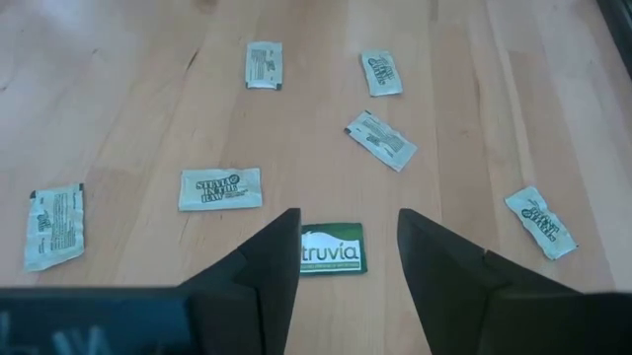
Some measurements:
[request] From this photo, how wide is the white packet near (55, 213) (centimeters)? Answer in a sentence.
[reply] I'd estimate 4 cm.
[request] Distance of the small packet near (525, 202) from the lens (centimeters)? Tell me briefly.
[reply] Depth: 28 cm.
